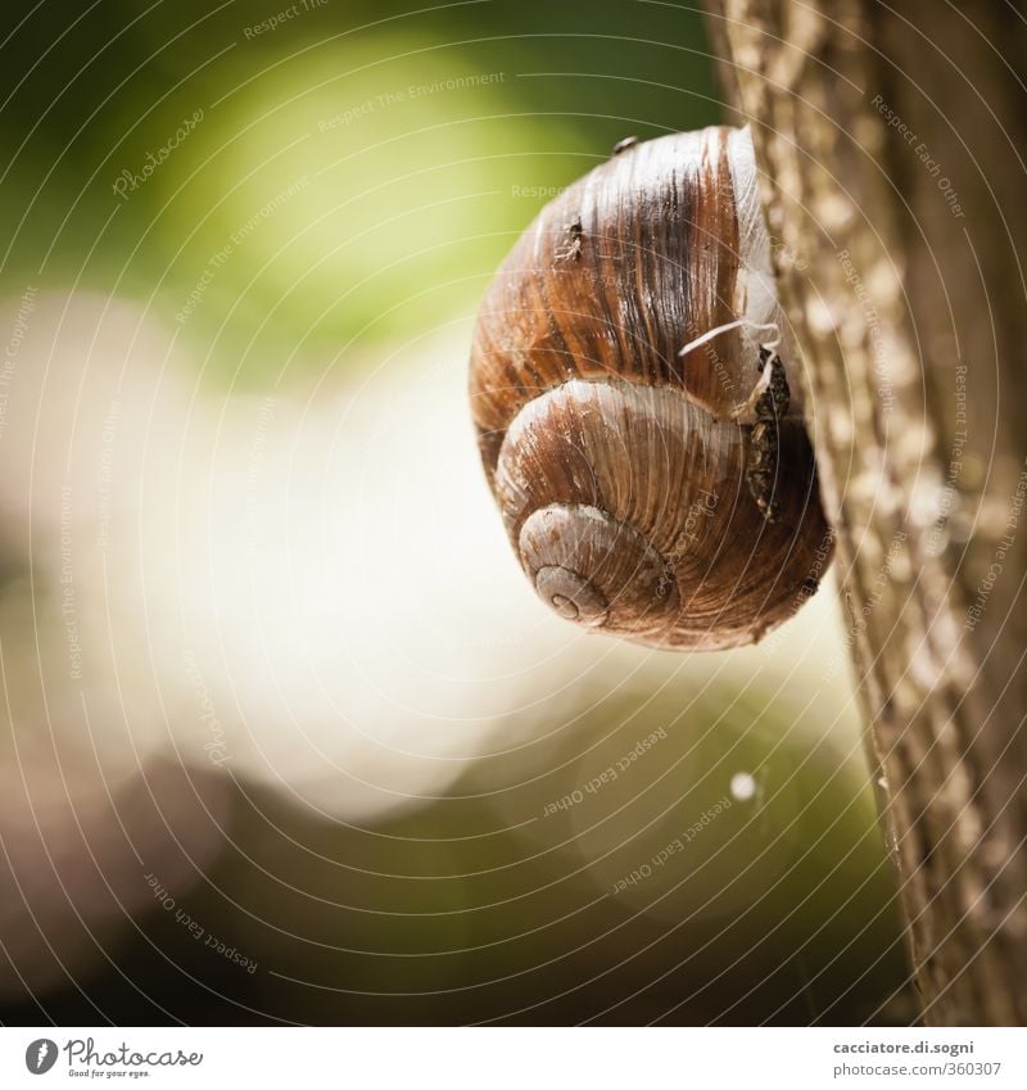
Q: How far into the scene is the snail shell @ 651,417, counting from the camera?
A: I'd estimate 10.3 centimetres.
Q: How far away from the viewer does the surface at 763,430 sit?
A: 10.1 centimetres, roughly.
Q: Let me know the depth of the surface at 583,434.
A: 10.5 centimetres, roughly.
